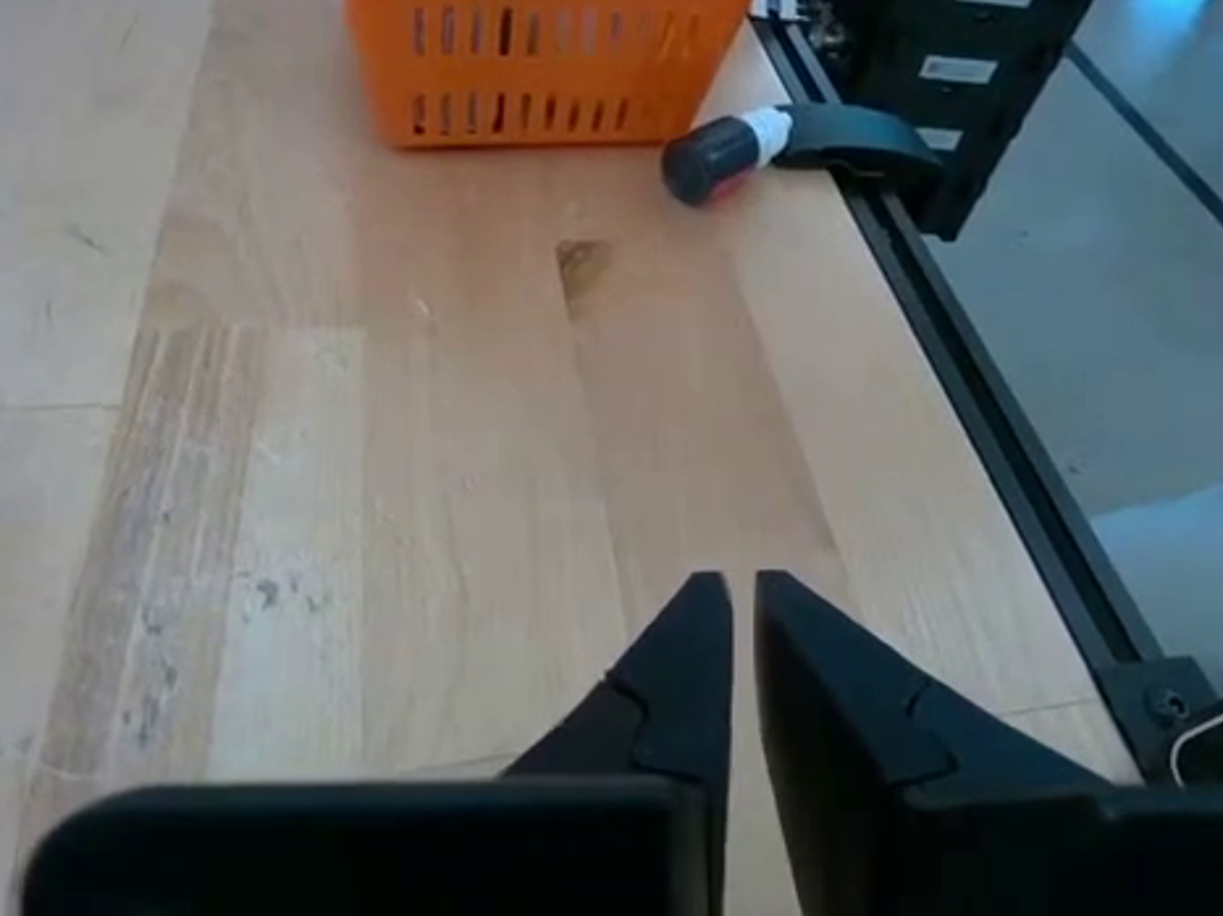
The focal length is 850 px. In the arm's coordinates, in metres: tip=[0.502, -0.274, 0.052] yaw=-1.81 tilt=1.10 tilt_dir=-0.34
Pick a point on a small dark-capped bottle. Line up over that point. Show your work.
Small dark-capped bottle: at (723, 153)
Where the gripper would land: (657, 753)
Offset right in the picture ≈ 0.014 m
Offset up in the picture ≈ 0.162 m
Picture right, in the arm's axes = (cos(yaw), sin(yaw)) = (cos(-1.81), sin(-1.81)) = (-0.237, -0.972)
Picture up, in the arm's axes = (-sin(yaw), cos(yaw)) = (0.972, -0.237)
Move = offset right * picture right + offset up * picture up = 0.014 * (-0.237, -0.972) + 0.162 * (0.972, -0.237) = (0.154, -0.052) m
Target = tip + move = (0.502, -0.274) + (0.154, -0.052) = (0.656, -0.326) m
Length of the move = sqrt(0.154^2 + (-0.052)^2) = 0.163 m
Lined up before the move (within 0.02 m)? 0.163 >= 0.02, so no
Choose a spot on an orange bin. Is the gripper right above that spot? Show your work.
Orange bin: at (544, 48)
Where the gripper would land: (657, 753)
Offset right in the picture ≈ -0.038 m
Offset up in the picture ≈ 0.162 m
Picture right, in the arm's axes = (cos(yaw), sin(yaw)) = (cos(-1.81), sin(-1.81)) = (-0.237, -0.972)
Picture up, in the arm's axes = (-sin(yaw), cos(yaw)) = (0.972, -0.237)
Move = offset right * picture right + offset up * picture up = -0.038 * (-0.237, -0.972) + 0.162 * (0.972, -0.237) = (0.166, -0.001) m
Target = tip + move = (0.502, -0.274) + (0.166, -0.001) = (0.668, -0.275) m
Length of the move = sqrt(0.166^2 + (-0.001)^2) = 0.166 m
Lined up (within 0.02 m)? 0.166 >= 0.02, so no
